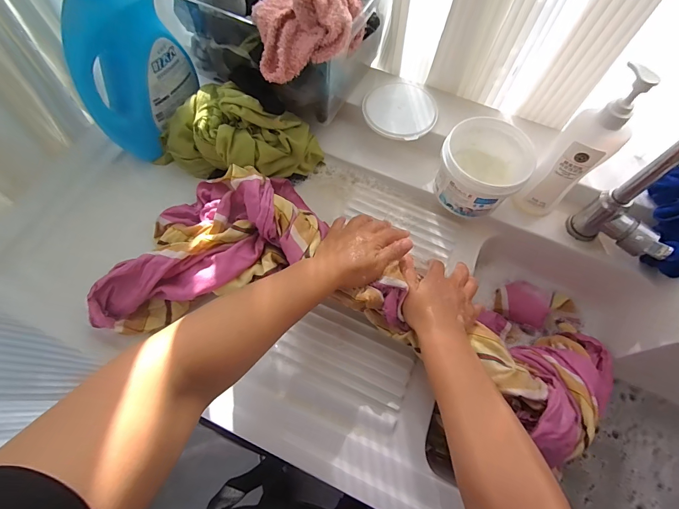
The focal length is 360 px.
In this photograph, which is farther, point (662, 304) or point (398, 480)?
point (662, 304)

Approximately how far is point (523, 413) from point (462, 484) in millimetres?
168

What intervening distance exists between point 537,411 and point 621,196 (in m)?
0.318

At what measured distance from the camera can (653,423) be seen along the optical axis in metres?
0.580

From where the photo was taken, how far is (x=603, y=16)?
44.3cm

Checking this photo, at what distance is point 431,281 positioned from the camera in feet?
1.492

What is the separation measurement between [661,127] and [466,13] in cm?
37.6

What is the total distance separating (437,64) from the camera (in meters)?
0.596

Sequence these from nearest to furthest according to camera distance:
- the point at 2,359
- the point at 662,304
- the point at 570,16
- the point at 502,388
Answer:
the point at 502,388 < the point at 570,16 < the point at 662,304 < the point at 2,359

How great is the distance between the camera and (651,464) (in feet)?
1.829

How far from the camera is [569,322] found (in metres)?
0.637

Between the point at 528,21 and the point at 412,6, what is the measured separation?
0.552 ft

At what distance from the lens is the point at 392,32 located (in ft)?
1.952

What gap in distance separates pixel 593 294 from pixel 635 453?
0.256m

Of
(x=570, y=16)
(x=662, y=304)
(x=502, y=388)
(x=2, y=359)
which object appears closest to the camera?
(x=502, y=388)

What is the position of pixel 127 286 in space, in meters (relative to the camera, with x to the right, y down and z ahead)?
(-0.272, 0.042, 0.457)

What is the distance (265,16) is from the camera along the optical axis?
1.516ft

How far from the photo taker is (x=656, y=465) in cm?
55.7

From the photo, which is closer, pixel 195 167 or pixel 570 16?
pixel 570 16

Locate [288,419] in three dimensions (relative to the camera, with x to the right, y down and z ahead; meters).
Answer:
(-0.065, 0.210, 0.452)

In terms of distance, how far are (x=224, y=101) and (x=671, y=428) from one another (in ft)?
2.869

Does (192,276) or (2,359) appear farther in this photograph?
(2,359)

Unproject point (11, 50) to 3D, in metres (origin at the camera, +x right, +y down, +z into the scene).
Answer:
(-0.476, -0.297, 0.517)
